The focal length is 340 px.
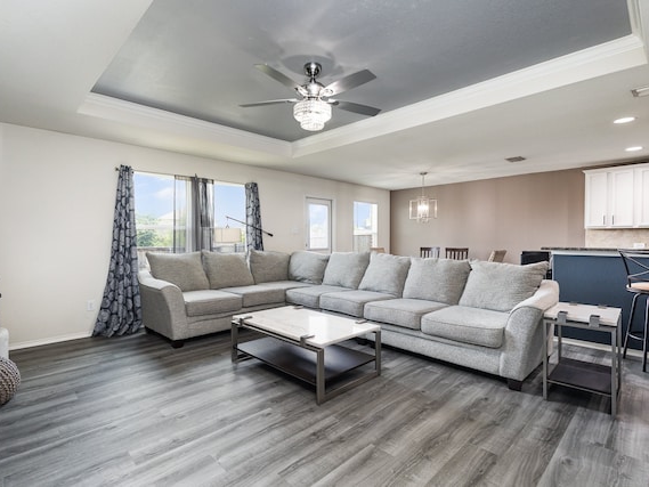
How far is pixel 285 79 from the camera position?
7.94 feet

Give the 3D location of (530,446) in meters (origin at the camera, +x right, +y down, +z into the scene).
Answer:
(1.19, 1.17, 1.97)

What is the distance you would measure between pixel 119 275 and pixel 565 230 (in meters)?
7.37

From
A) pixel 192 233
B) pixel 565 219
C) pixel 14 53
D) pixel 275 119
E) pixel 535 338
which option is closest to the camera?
pixel 14 53

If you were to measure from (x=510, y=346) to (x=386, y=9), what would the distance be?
8.51 feet

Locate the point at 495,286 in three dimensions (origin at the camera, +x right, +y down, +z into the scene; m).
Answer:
(1.67, 0.42, 3.34)

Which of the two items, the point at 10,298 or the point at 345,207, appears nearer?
the point at 10,298

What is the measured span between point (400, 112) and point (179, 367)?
350cm

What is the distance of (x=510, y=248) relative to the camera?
7.07m

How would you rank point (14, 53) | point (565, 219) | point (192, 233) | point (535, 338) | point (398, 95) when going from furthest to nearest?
point (565, 219) > point (192, 233) > point (398, 95) > point (535, 338) > point (14, 53)

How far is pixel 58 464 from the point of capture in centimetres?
179

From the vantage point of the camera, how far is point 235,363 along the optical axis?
320 centimetres

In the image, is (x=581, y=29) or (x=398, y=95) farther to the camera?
(x=398, y=95)

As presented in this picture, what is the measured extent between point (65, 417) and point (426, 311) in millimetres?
2951

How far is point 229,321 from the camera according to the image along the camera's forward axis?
4.11 m

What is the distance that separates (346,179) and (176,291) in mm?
4505

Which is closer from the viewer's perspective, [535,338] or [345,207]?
[535,338]

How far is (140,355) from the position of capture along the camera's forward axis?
3.45m

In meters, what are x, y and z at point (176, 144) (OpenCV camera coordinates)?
(-1.93, -1.29, 4.40)

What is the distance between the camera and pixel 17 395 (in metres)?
2.55

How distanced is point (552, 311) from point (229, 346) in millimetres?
3060

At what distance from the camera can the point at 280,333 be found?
279 cm

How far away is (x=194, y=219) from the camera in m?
4.98
